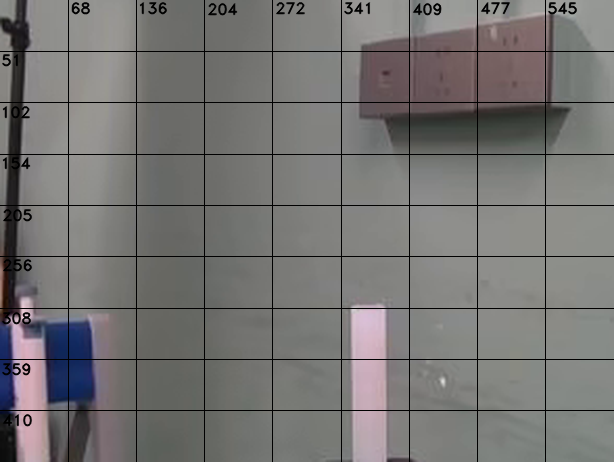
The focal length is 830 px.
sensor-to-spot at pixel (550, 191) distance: 785 mm
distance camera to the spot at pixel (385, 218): 965 mm
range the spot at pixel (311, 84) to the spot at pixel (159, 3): 456 mm
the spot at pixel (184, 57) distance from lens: 1326 mm
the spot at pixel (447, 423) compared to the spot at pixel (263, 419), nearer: The spot at pixel (447, 423)
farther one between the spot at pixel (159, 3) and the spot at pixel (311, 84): The spot at pixel (159, 3)
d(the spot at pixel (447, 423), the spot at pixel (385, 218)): 241 mm
